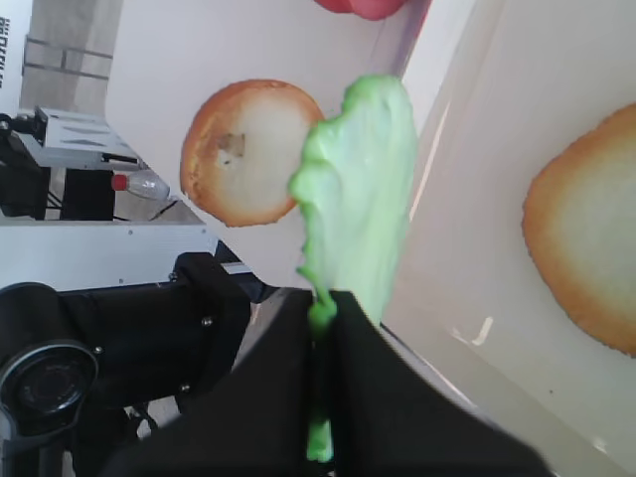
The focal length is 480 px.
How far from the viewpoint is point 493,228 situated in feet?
0.808

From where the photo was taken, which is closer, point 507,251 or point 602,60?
point 602,60

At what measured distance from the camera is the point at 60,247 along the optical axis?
87.5cm

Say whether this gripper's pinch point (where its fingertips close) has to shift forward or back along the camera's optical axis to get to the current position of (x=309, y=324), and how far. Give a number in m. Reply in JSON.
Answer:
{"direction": "back", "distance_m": 0.020}

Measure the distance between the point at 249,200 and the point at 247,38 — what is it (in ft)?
0.575

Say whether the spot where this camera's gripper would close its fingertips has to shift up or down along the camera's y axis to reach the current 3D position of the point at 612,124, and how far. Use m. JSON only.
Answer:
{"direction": "up", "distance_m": 0.065}

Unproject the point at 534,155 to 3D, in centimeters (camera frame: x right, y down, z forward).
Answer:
(10.1, -3.2, 23.2)

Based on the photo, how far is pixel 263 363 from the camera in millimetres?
84

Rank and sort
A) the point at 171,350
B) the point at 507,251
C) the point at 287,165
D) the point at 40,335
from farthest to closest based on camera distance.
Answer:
1. the point at 171,350
2. the point at 40,335
3. the point at 287,165
4. the point at 507,251

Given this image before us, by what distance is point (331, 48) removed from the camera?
0.334 m

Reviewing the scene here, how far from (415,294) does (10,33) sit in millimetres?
2854

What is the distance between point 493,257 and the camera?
24.6cm

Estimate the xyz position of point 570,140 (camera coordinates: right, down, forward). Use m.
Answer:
(0.112, -0.037, 0.220)

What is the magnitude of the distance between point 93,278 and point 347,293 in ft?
3.063

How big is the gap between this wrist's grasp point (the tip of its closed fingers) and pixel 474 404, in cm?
14.0

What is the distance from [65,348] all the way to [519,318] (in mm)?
293

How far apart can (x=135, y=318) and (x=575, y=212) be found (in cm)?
32.8

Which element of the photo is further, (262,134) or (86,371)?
(86,371)

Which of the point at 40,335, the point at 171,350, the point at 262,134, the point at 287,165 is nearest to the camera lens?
the point at 262,134

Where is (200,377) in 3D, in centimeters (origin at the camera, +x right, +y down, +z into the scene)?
(-10.7, 13.7, 43.4)

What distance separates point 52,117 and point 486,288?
112.0 cm

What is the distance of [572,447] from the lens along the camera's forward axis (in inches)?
8.30

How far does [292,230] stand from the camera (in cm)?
36.2

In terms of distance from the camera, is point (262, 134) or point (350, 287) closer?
point (350, 287)

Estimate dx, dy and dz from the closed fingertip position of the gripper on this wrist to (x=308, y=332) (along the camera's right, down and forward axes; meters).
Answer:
(-0.002, -0.003, -0.024)

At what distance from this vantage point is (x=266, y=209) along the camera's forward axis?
314mm

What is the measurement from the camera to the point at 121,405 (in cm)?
40.9
